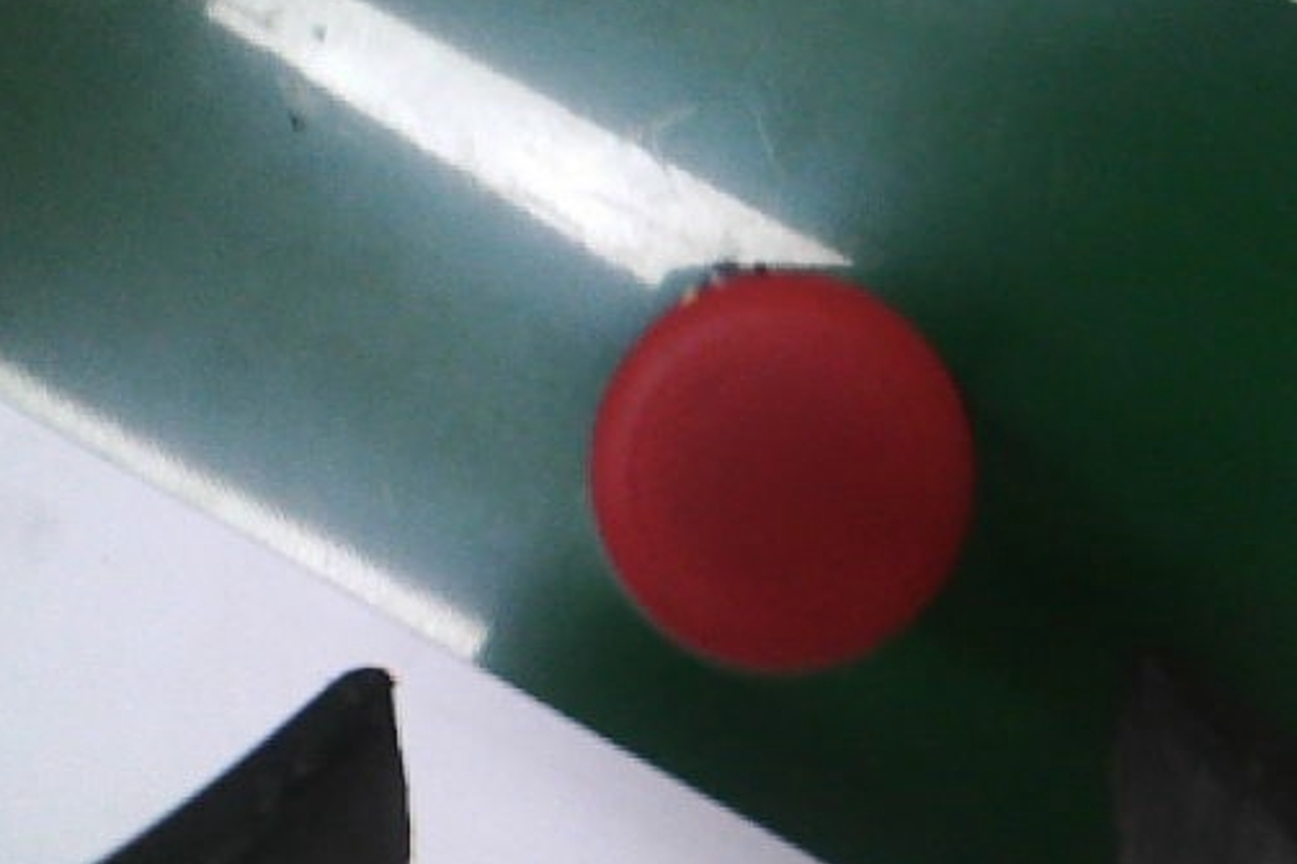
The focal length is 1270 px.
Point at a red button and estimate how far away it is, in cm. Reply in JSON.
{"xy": [780, 478], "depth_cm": 13.5}
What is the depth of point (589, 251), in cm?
19.3
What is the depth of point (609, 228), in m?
0.193
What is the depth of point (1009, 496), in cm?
19.3
